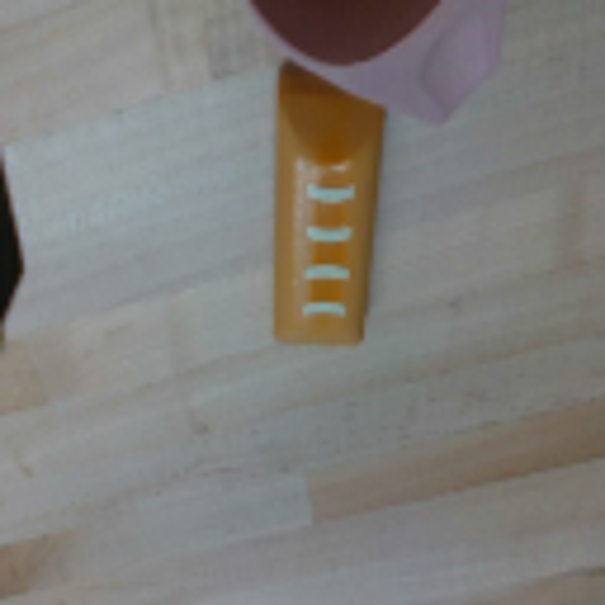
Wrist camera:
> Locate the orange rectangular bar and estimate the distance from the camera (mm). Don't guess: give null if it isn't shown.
(328, 215), 254 mm
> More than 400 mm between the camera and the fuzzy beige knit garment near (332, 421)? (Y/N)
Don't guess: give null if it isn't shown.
null
